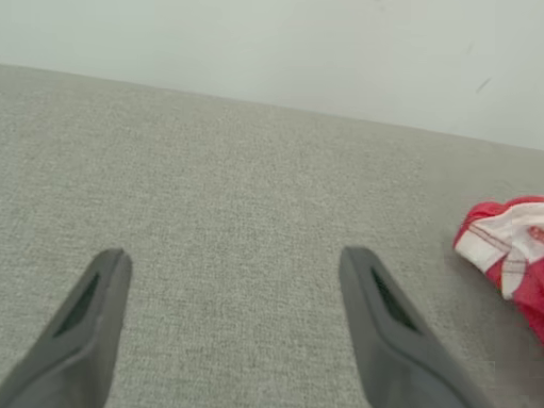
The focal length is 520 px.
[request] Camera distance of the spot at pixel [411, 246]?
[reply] 27.6 centimetres
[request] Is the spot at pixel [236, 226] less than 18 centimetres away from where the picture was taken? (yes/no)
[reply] no
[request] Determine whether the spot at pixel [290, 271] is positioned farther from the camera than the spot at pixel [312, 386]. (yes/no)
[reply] yes
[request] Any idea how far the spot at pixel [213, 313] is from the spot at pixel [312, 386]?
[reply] 4.8 centimetres
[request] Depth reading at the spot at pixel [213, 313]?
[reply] 21.5 centimetres
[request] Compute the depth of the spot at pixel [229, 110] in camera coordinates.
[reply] 38.6 centimetres
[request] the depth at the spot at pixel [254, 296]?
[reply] 22.7 centimetres
